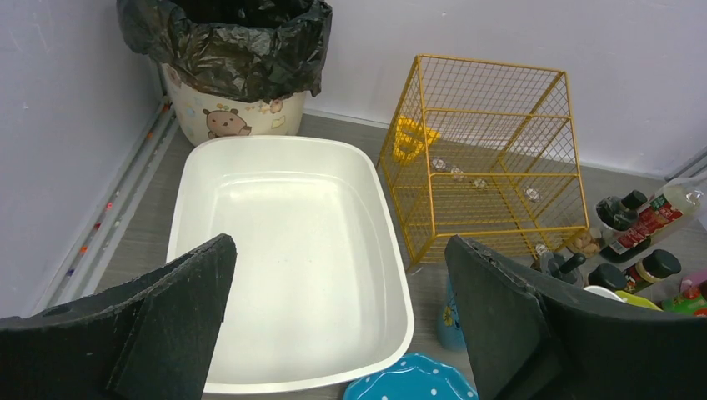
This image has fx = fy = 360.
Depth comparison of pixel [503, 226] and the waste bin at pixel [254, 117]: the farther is pixel [503, 226].
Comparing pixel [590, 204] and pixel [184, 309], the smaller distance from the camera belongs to pixel [184, 309].
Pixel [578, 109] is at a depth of 755mm.
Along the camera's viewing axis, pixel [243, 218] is 548mm out.
